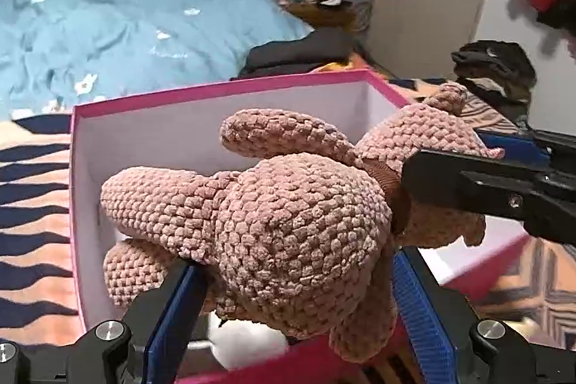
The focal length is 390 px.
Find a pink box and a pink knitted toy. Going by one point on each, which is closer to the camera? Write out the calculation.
Pink box: at (170, 128), depth ~ 31.6 cm
Pink knitted toy: at (296, 238), depth ~ 10.0 cm
Depths: 10.0 < 31.6
Closer: pink knitted toy
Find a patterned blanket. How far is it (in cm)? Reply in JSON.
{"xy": [2, 278], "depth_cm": 23.6}
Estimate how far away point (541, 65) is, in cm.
141.6
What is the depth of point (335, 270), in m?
0.103
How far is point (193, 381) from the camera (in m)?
0.128
